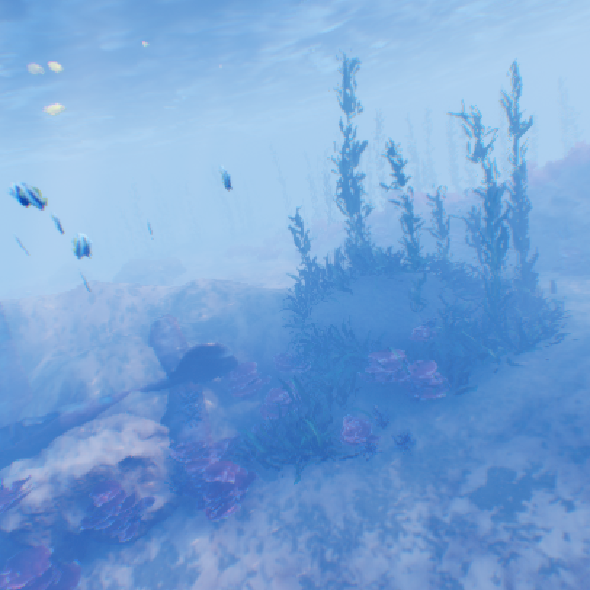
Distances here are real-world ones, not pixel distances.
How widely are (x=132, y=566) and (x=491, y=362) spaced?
10.3m

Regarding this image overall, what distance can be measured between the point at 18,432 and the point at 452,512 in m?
11.6

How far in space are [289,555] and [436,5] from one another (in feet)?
89.5

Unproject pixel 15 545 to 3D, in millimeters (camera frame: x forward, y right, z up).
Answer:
(10534, -6345, -5723)

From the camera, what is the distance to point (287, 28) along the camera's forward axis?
77.9 ft

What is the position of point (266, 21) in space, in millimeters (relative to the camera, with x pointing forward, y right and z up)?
(21956, -1276, 12596)

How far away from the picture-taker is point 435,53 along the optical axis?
3975 cm

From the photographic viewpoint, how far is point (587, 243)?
1803cm

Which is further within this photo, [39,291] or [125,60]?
[39,291]

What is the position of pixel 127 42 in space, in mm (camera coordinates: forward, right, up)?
(20900, -7310, 10971)

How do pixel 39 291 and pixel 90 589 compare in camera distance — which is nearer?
pixel 90 589

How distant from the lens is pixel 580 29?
43936 millimetres

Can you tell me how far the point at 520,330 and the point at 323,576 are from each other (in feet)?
27.6

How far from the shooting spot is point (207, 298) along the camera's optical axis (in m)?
17.8

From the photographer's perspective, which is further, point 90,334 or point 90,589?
point 90,334

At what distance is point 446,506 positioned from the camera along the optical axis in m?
9.25

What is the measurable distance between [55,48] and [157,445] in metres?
17.1

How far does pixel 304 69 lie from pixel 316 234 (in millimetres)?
12204

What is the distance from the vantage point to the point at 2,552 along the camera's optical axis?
1086 centimetres

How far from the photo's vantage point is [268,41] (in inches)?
1000

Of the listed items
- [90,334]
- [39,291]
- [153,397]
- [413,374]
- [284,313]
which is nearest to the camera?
[413,374]

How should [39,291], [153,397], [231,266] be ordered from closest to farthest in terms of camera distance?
[153,397] < [231,266] < [39,291]

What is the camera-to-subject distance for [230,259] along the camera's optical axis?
3903 centimetres
